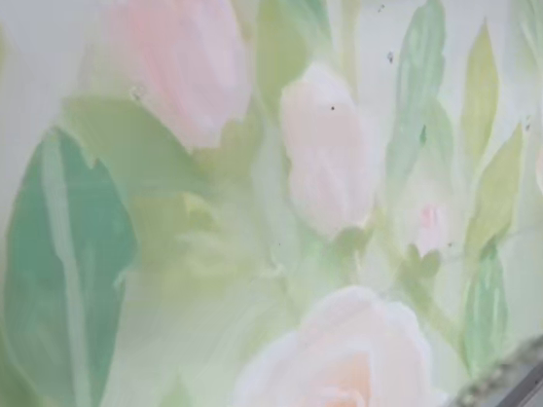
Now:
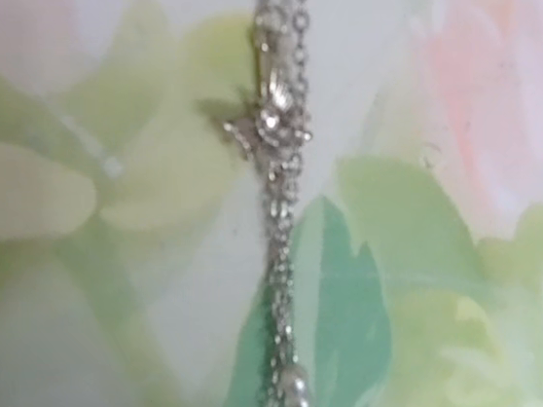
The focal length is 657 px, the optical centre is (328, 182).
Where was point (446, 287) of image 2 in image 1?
[172, 188]
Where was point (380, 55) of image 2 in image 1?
[80, 22]
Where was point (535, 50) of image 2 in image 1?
[206, 10]
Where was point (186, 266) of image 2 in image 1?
out of view
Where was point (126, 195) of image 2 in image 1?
out of view
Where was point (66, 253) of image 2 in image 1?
out of view
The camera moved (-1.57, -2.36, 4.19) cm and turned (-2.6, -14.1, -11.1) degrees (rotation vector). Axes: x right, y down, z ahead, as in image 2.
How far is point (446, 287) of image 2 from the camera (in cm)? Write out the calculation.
Match in image 1: (172, 188)
Lens distortion: small, but non-square pixels can throw off triangulation
Depth: about 10.2 cm
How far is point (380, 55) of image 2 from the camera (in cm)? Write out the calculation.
Match in image 1: (80, 22)
Lens distortion: small, but non-square pixels can throw off triangulation
Depth: about 8.8 cm
